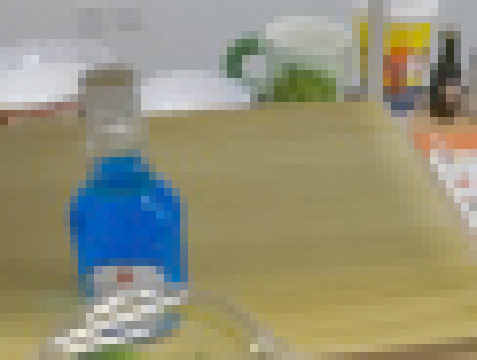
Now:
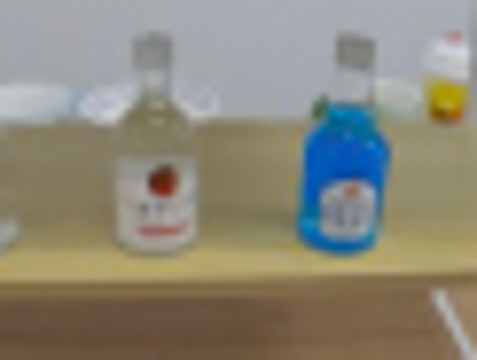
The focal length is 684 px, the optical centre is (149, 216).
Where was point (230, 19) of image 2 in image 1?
out of view
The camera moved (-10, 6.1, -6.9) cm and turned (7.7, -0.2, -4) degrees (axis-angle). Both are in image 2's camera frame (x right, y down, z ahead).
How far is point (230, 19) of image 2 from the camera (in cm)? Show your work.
Same point in image 1: out of view, so can't triangulate
Estimated depth ≈ 205.2 cm
